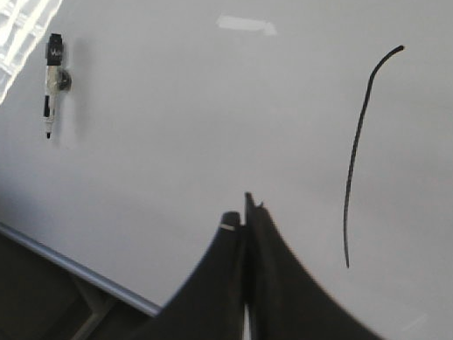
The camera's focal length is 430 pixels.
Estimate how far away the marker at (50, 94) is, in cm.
58.4
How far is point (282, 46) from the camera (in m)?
0.424
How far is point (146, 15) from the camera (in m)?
0.509
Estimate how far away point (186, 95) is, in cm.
49.0
